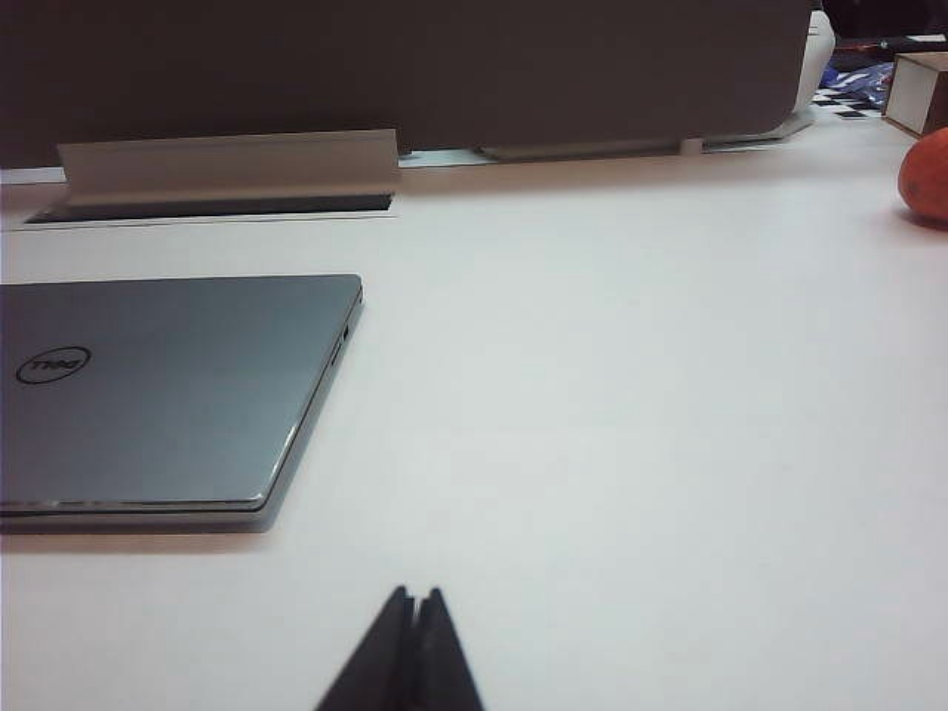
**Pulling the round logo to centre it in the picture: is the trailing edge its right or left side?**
Left.

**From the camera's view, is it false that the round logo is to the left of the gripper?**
No.

